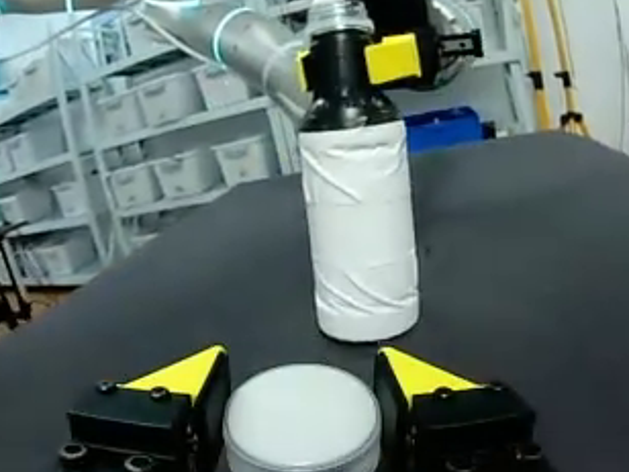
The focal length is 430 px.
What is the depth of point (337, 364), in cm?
23.7
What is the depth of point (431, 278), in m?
0.31
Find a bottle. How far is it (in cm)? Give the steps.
Position in the image: (352, 127)
Edge pixels: (303, 170), (407, 160)
Span in pixels = √((407 - 303)² + (170 - 160)²) = 104 px
Real span ≈ 5.8 cm
Depth = focal length × real span / span in pixels = 430 × 5.8 / 104 = 24.0 cm
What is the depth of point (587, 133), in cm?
176.3
